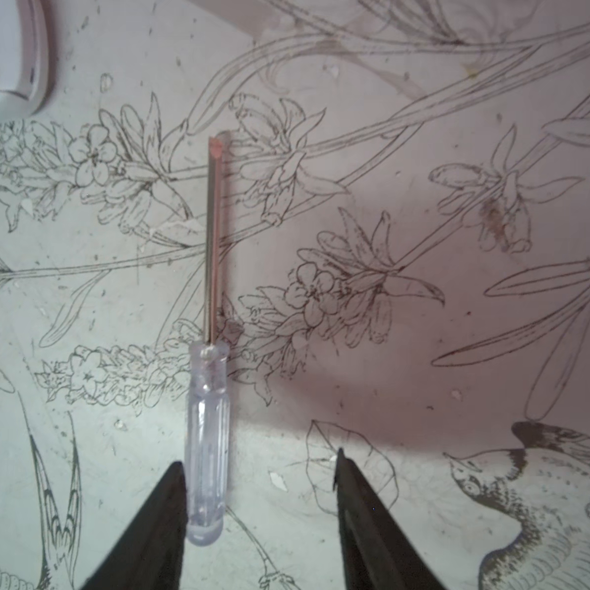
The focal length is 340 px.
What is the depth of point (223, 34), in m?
0.123
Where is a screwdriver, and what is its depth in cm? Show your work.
Location: (207, 401)
Endpoints: (203, 545), (218, 139)
Apparent size = sqrt((218 - 203)**2 + (545 - 139)**2) = 406 px
Real size ~ 14.4 cm
Distance = focal length * real size / apparent size = 340 * 14.4 / 406 = 12.1 cm
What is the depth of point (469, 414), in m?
0.124
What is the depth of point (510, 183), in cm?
11.4
